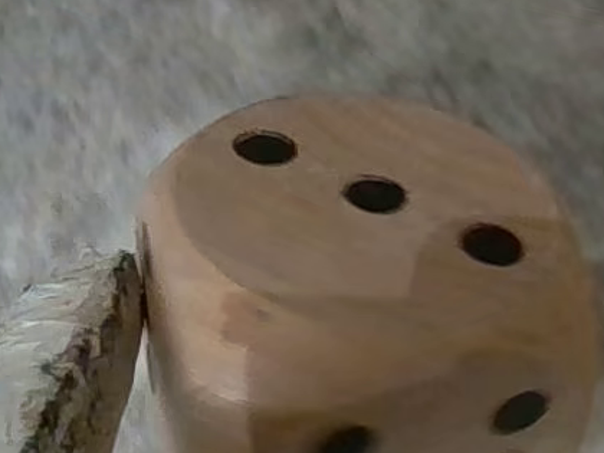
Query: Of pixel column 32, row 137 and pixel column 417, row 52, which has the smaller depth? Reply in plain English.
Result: Pixel column 417, row 52 is closer.
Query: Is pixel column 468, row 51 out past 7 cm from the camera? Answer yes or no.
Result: Yes
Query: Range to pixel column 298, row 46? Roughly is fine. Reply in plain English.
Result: 15 cm.
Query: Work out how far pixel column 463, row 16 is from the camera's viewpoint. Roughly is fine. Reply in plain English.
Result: It's 14 cm away.
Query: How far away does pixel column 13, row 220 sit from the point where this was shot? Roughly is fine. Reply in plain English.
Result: 18 cm from the camera.
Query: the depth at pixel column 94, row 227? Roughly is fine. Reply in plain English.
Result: Approximately 18 cm.
